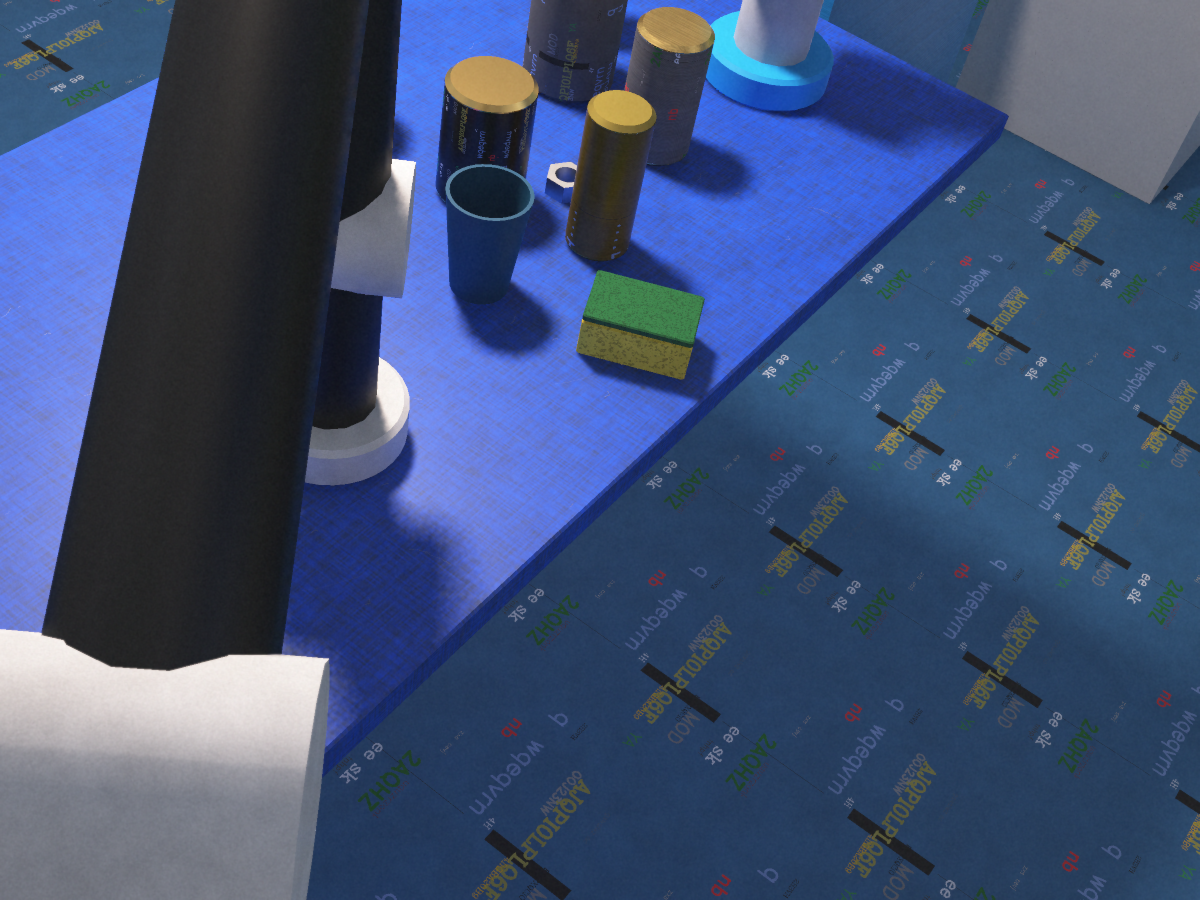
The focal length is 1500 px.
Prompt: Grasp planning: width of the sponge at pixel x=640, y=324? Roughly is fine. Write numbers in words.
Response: Eighty-five millimetres

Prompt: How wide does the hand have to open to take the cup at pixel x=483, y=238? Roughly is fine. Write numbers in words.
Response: Fifty-seven millimetres

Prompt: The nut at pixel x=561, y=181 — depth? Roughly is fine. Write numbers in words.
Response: One thousand two hundred fifty-two millimetres

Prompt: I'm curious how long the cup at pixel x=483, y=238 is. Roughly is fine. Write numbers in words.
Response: One hundred five millimetres

